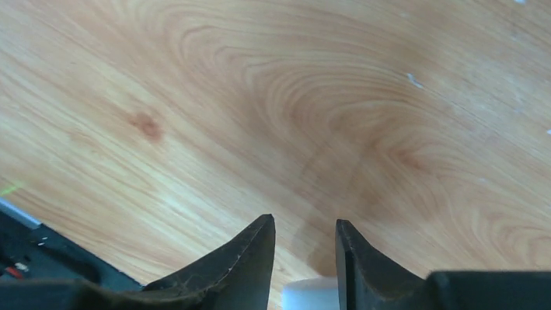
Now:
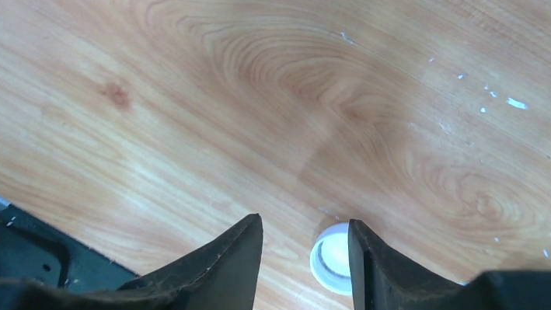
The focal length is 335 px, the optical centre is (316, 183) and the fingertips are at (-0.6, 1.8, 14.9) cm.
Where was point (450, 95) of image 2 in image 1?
[534, 151]
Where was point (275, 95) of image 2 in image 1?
[324, 137]
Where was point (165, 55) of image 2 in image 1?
[201, 88]
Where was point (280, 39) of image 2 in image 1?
[333, 77]
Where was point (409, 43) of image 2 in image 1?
[491, 91]
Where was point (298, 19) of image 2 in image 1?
[357, 56]
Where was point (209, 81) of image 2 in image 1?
[249, 118]
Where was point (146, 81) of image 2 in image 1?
[179, 114]
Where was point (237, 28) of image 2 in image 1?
[284, 63]
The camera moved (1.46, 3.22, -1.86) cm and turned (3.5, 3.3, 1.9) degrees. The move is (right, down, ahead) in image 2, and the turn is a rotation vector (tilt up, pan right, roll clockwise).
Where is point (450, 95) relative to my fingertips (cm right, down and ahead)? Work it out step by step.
Match in image 1: (534, 151)
Lens distortion: small
Corrected for the turn = (534, 151) rotated by (-3.5, -3.3, -1.9) degrees = (506, 166)
Parallax in y = 166 - 95 = 71 px
Pixels from centre = 166 - 183 = -17 px
Depth = (focal length × move down - pixels from centre × move ahead) / parallax = (335 × 3.22 - (-17) × (-1.86)) / 71 = (1078.7 - 31.62) / 71 = 1047.08 / 71 = 14.7 cm
Right of the camera = (x - centre x) × depth / focal length = (450 - 316) × 14.7 / 335 = 5.9 cm
Down from the camera = (y - centre y) × depth / focal length = (95 - 183) × 14.7 / 335 = -3.9 cm
From the fingertips = (right, down, depth) - fingertips = (5.9, -3.9, 14.7) - (-0.6, 1.8, 14.9) = (6.5, -5.7, -0.2) cm
Between the fingers? no
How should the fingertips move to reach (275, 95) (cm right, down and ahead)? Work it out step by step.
Match in image 1: (324, 137)
Lens distortion: small
Corrected for the turn = (324, 137) rotated by (-3.5, -3.3, -1.9) degrees = (304, 158)
Parallax in y = 158 - 95 = 63 px
Pixels from centre = 158 - 183 = -25 px
Depth = (focal length × move down - pixels from centre × move ahead) / parallax = (335 × 3.22 - (-25) × (-1.86)) / 63 = (1078.7 - 46.5) / 63 = 1032.2 / 63 = 16.4 cm
Right of the camera = (x - centre x) × depth / focal length = (275 - 316) × 16.4 / 335 = -2.0 cm
Down from the camera = (y - centre y) × depth / focal length = (95 - 183) × 16.4 / 335 = -4.3 cm
From the fingertips = (right, down, depth) - fingertips = (-2.0, -4.3, 16.4) - (-0.6, 1.8, 14.9) = (-1.4, -6.1, 1.5) cm
Between the fingers? no
